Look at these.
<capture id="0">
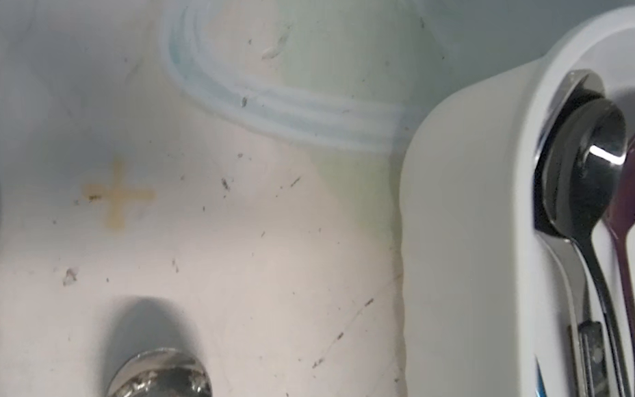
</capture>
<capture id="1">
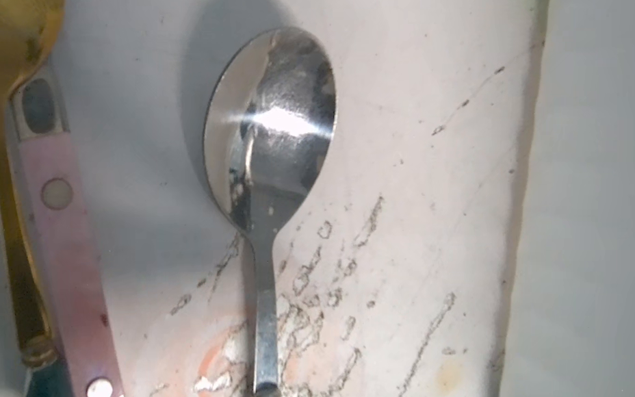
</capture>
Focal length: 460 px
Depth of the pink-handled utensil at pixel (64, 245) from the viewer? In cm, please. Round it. 9 centimeters
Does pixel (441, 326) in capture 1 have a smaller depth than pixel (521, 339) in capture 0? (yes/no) no
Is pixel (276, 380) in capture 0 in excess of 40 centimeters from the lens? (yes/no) no
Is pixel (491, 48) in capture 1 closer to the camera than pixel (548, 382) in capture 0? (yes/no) yes
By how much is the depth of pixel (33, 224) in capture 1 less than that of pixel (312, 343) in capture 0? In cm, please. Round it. 9 centimeters
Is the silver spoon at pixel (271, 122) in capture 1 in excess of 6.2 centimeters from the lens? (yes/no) yes
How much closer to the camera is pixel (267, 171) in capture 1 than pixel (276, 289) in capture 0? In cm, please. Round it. 6 centimeters
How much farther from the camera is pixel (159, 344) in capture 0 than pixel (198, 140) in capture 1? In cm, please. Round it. 4 centimeters
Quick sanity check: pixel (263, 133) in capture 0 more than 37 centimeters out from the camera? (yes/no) no
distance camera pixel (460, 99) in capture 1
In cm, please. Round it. 16 centimeters
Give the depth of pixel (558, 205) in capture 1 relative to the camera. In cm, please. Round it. 17 centimeters
